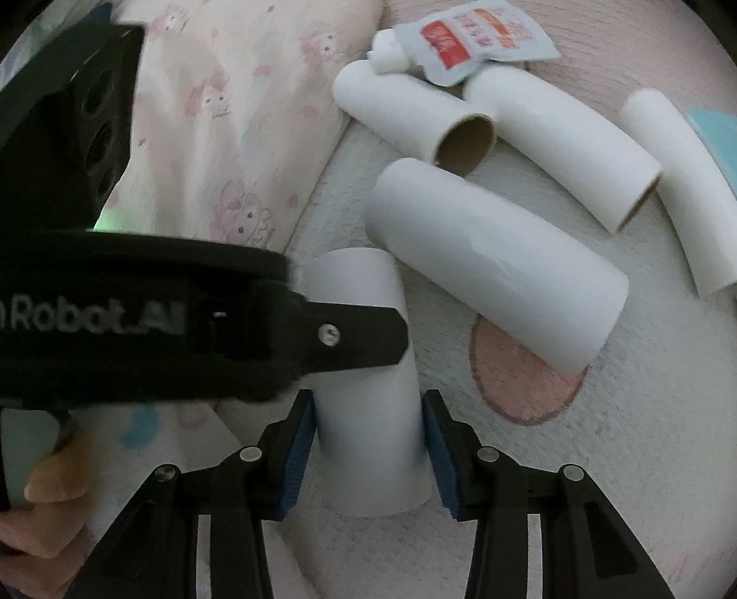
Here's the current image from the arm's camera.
depth at the spot at pixel x=434, y=321 - 11.3 centimeters
depth at the spot at pixel x=404, y=443 - 9.2 centimeters
depth at the spot at pixel x=411, y=513 - 9.8 centimeters
depth at the spot at pixel x=468, y=175 - 12.1 centimeters
depth at the spot at pixel x=234, y=411 - 14.9 centimeters
depth at the spot at pixel x=521, y=408 - 8.8 centimeters
depth reading for the spot at pixel x=175, y=218 - 13.2 centimeters
the spot at pixel x=234, y=411–the spot at pixel x=434, y=321 distance - 12.1 centimeters
